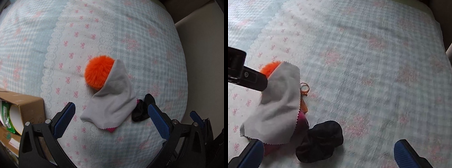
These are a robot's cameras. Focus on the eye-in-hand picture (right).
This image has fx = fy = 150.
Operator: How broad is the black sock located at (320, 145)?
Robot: 5.1 cm
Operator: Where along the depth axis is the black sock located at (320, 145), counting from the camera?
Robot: 21.4 cm
